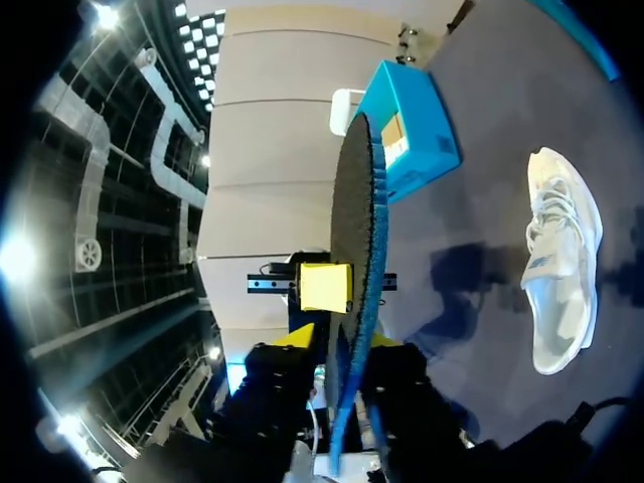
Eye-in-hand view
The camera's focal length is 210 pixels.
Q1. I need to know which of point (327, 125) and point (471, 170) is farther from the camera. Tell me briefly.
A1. Measured from the camera, the farther of point (327, 125) and point (471, 170) is point (327, 125).

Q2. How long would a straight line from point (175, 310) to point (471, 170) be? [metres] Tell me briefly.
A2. As the crow flies, point (175, 310) to point (471, 170) is 6.61 meters.

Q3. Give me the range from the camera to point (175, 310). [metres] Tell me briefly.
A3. From the viewpoint of this photo, point (175, 310) is 4.50 meters away.

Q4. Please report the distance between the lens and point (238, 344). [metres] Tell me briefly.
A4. Measured from the camera, point (238, 344) is 1.75 meters away.

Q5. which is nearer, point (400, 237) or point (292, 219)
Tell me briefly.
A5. Comparing point (400, 237) with point (292, 219), the nearer to the camera is point (400, 237).

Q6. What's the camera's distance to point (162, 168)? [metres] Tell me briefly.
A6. The range from the camera to point (162, 168) is 3.59 meters.

